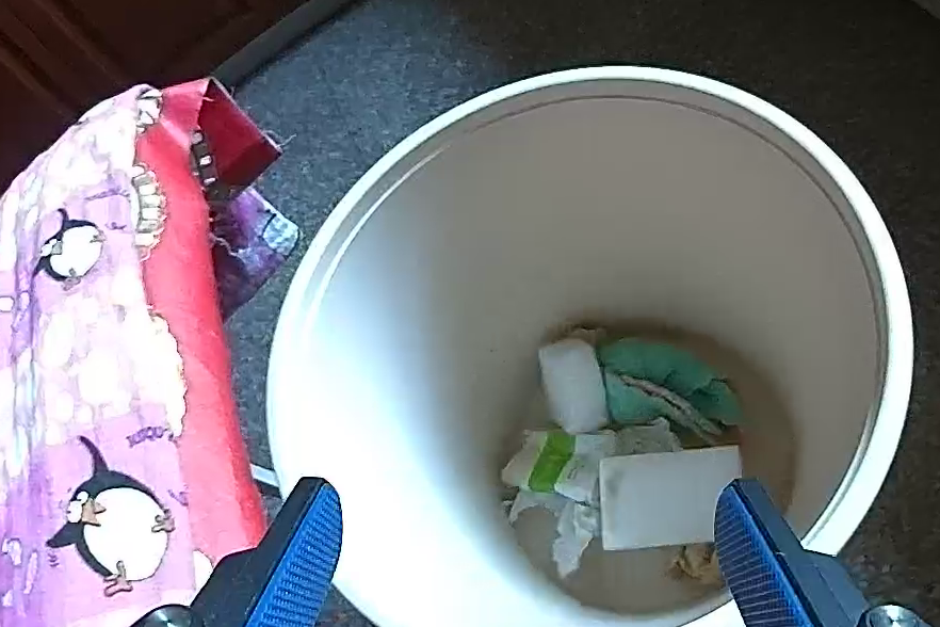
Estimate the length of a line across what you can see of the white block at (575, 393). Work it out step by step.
True span ≈ 7.1 cm
Edges: (561, 337), (585, 433)
Span in the image = sqrt((585 - 561)^2 + (433 - 337)^2) = 99 px
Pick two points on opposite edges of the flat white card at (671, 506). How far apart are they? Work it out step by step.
True span ≈ 5.9 cm
Edges: (668, 452), (674, 546)
Span in the image = sqrt((674 - 668)^2 + (546 - 452)^2) = 94 px
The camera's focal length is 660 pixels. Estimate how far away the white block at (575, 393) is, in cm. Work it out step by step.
Distance from the camera = focal length * true span / span in the image = 660 * 7.1 / 99 = 47.3 cm
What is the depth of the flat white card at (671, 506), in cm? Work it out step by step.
Distance from the camera = focal length * true span / span in the image = 660 * 5.9 / 94 = 41.4 cm
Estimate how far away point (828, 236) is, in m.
0.264
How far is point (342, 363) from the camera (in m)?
0.323
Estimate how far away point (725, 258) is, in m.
0.371
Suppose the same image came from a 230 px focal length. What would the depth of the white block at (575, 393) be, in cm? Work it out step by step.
Distance from the camera = focal length * true span / span in the image = 230 * 7.1 / 99 = 16.5 cm
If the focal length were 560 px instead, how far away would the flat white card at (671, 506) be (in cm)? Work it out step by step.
Distance from the camera = focal length * true span / span in the image = 560 * 5.9 / 94 = 35.1 cm
